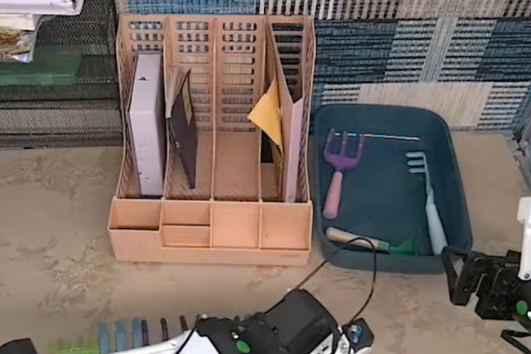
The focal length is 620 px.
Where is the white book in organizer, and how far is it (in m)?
(146, 107), 0.988 m
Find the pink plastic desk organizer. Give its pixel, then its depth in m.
(243, 215), 1.025 m
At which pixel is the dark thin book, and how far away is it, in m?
(182, 114), 1.127 m
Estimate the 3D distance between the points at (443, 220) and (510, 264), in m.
0.412
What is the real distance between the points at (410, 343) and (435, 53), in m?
0.535
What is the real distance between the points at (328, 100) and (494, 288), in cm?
62.7
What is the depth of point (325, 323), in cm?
66.3
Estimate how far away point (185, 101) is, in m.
1.117
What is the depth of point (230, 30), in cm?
109.0
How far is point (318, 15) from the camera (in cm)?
107.3
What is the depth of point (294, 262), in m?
1.042
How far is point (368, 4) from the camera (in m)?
1.060
